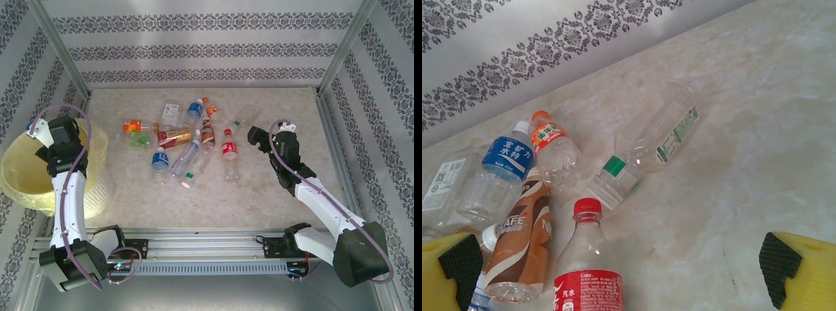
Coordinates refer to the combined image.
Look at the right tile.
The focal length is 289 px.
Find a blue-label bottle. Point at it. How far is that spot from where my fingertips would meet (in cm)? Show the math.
Where the fingertips would meet: pixel (621, 246), depth ≈ 9.3 cm
Blue-label bottle: pixel (503, 165), depth ≈ 40.3 cm
Ahead = object depth − fingertip depth = 40.3 − 9.3 = 31.0 cm
Right of the fingertips ≈ -16.4 cm
Down from the fingertips ≈ 0.3 cm
Straight-line distance = √(ahead² + right² + down²) = √(31.0² + (-16.4)² + 0.3²) = 35.1 cm
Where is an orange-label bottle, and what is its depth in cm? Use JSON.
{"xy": [550, 142], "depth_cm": 37.5}
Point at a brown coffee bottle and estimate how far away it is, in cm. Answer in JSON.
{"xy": [525, 241], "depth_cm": 30.2}
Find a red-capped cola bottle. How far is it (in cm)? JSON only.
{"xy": [589, 281], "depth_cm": 23.7}
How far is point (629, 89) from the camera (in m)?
0.455
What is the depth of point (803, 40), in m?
0.356
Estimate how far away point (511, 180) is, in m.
0.421
